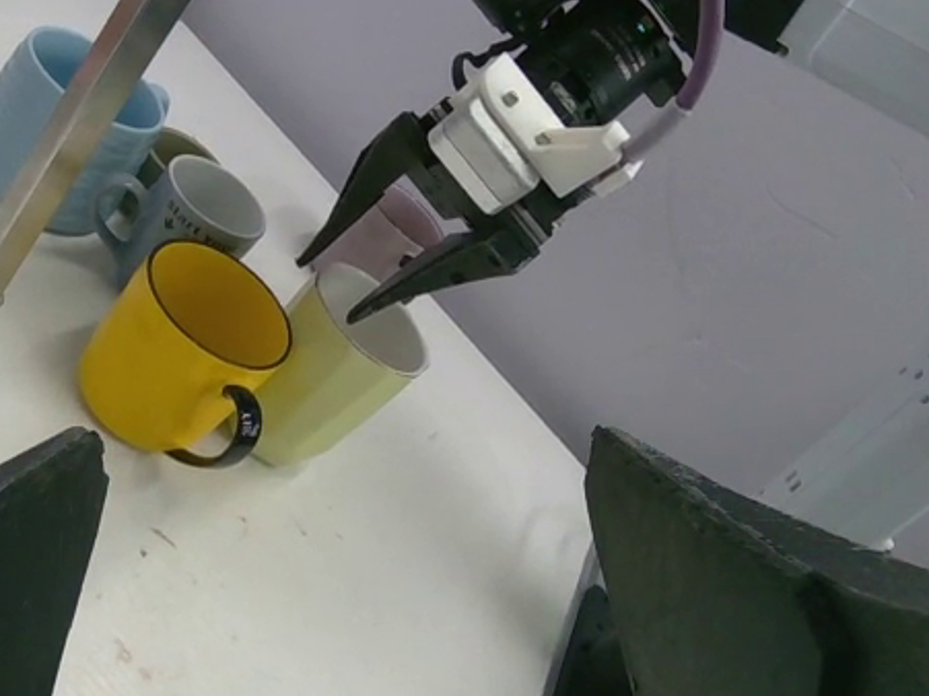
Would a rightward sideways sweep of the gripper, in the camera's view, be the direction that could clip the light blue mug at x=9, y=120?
no
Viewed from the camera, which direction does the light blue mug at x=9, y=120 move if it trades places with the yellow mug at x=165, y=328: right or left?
right
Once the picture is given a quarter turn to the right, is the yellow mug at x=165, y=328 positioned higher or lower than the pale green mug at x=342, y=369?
higher
